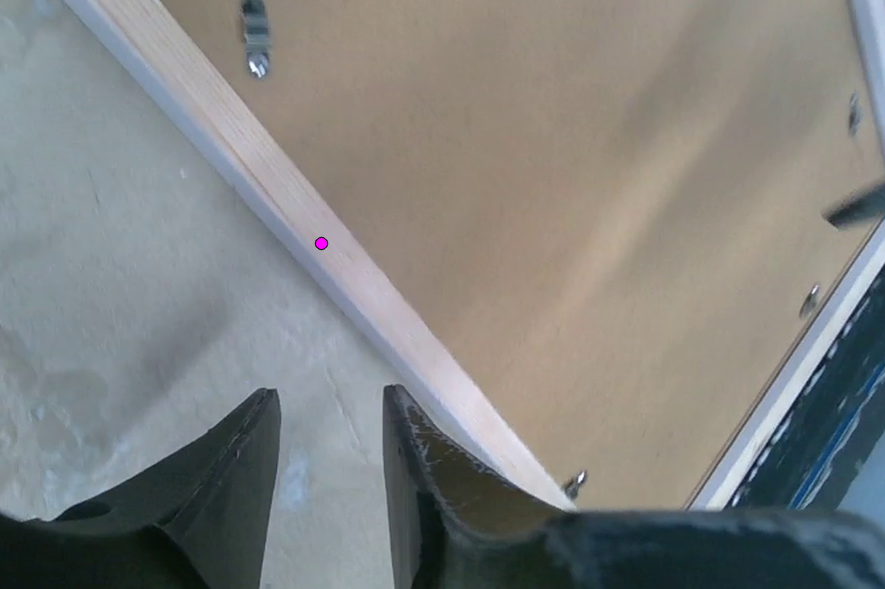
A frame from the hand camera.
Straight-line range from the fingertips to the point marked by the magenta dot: fifty-eight millimetres.
